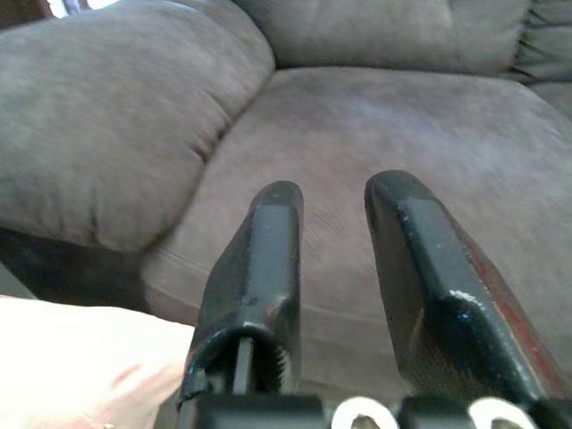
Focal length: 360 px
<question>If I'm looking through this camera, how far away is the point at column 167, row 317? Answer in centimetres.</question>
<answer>It's roughly 38.8 centimetres from the lens.</answer>
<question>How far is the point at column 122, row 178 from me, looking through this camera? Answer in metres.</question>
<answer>The depth is 0.312 metres.</answer>
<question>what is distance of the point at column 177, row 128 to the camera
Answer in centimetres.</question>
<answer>Around 37.9 centimetres.</answer>
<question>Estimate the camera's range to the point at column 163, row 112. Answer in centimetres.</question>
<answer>The point at column 163, row 112 sits about 37.2 centimetres away.</answer>
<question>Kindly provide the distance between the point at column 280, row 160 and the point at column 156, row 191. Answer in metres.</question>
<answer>That's roughly 0.146 metres.</answer>
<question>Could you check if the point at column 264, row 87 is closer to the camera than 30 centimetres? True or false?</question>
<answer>false</answer>
